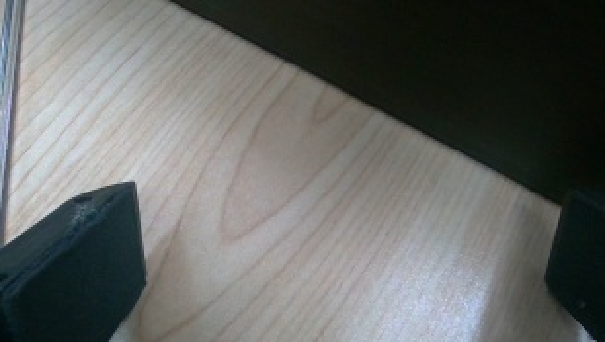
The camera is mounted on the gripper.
Q1. Give me the direct distance from the spot at pixel (190, 120) to the spot at pixel (352, 255). Give it in mm.
A1. around 56mm

Q2. From where the camera is, is the spot at pixel (285, 231) the more distant one compared to the spot at pixel (162, 59)?
A2. no

Q3. distance camera the spot at pixel (190, 120)
Give it in mm.
A3. around 114mm

Q4. How far away from the viewer does the spot at pixel (408, 178) sit? Give it in mm.
A4. around 106mm

